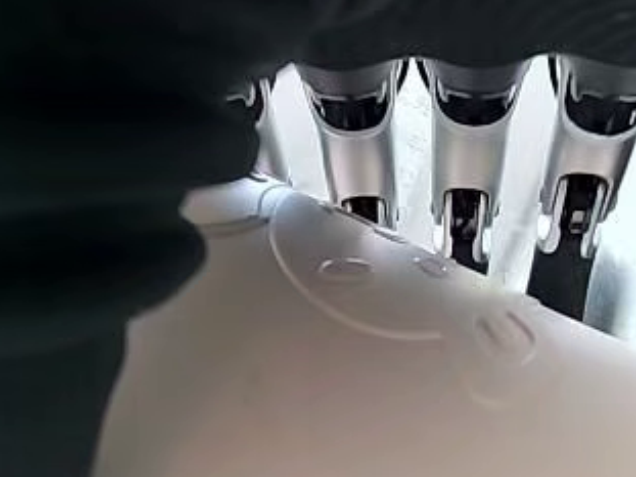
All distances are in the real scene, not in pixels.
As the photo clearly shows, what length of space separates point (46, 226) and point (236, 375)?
37 millimetres

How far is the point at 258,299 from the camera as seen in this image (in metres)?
0.09

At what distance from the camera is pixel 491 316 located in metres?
0.09

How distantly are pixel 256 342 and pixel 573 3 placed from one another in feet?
0.18

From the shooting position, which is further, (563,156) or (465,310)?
(563,156)

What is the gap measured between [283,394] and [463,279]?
0.03 metres

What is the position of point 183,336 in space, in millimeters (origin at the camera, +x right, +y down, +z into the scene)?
(-18, 13, 87)

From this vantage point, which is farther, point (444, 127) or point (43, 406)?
point (444, 127)

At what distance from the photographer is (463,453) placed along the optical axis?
3.14 inches

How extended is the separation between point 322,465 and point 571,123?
8.8 centimetres

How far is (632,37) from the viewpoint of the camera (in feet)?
0.25

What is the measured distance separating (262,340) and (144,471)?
2.2 cm

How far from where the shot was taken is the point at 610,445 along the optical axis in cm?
8.3

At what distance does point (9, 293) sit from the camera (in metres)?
0.05

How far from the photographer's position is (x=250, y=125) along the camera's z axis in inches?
2.59

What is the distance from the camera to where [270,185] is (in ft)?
0.33

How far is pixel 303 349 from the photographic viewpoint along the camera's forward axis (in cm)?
8.6

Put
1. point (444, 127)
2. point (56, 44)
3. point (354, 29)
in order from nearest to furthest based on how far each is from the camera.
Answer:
1. point (56, 44)
2. point (354, 29)
3. point (444, 127)

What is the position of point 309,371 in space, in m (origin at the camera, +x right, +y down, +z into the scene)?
(-0.001, 0.018, 0.085)

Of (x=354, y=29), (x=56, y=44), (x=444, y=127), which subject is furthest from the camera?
(x=444, y=127)

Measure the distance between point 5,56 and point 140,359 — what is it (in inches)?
1.78

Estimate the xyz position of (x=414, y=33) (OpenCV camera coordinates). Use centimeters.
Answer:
(1.1, -2.4, 8.0)
